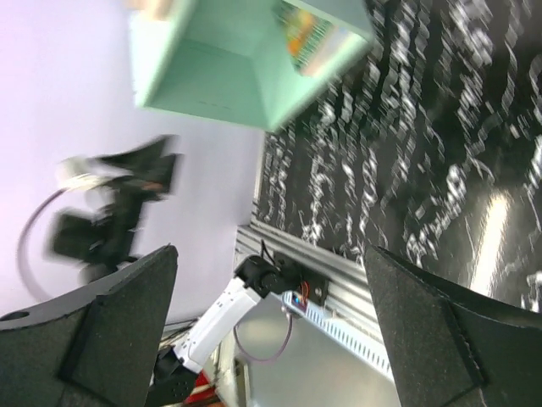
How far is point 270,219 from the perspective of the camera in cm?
88.8

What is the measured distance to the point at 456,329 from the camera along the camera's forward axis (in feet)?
0.243

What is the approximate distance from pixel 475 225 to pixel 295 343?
1.641 feet

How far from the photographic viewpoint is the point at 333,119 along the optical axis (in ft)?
2.303

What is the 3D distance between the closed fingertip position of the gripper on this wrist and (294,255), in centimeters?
66.2

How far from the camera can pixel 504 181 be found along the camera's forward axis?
43.9 centimetres

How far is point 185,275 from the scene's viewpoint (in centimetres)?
95.7

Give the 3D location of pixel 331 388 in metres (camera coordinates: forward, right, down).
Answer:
(0.691, 0.120, 0.381)

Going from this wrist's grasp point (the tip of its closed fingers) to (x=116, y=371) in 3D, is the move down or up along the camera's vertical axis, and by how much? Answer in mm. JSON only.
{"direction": "down", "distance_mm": 27}

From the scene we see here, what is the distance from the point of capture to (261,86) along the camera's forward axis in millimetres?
880

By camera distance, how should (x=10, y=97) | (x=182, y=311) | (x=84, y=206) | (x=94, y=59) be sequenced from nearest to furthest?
1. (x=10, y=97)
2. (x=94, y=59)
3. (x=84, y=206)
4. (x=182, y=311)

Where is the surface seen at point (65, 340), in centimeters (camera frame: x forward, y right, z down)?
(7.1, -4.5, 2.9)

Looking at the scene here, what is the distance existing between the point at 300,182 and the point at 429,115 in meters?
0.335

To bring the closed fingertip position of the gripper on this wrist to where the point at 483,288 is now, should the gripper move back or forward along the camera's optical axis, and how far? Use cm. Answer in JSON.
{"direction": "forward", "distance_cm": 30.9}

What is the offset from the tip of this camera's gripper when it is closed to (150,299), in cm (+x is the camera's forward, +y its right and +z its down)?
(-3.1, -4.3, 1.4)

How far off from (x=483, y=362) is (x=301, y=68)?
0.689 metres

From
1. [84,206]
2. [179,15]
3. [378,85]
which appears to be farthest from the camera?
[84,206]

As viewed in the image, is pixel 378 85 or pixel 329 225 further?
pixel 329 225

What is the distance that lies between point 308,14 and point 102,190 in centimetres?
51.1

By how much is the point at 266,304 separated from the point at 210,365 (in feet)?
1.573

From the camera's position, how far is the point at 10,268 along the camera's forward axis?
726 millimetres

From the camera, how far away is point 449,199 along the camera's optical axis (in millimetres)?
499

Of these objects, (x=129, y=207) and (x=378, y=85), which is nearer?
(x=129, y=207)

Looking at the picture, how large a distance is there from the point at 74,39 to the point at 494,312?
87.3 cm

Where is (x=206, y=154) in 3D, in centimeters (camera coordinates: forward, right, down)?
(91.7, -18.8, -14.5)

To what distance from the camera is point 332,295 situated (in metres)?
0.696

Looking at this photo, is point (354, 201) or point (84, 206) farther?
point (84, 206)
